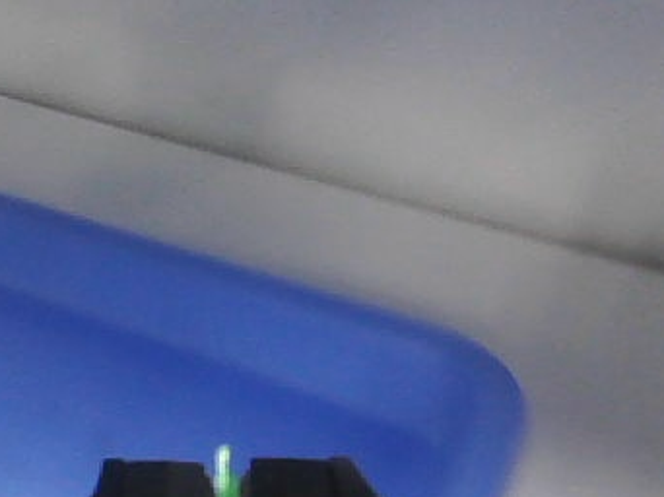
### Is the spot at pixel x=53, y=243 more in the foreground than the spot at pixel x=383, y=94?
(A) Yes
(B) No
(A)

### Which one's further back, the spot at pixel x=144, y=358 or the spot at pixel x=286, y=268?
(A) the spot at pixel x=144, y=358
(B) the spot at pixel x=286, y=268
(B)

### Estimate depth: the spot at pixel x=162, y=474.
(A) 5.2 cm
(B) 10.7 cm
(B)

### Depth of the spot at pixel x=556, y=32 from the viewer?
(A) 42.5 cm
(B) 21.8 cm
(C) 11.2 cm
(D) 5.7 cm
(A)

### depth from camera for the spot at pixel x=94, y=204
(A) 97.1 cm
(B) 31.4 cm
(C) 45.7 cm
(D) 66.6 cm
(C)

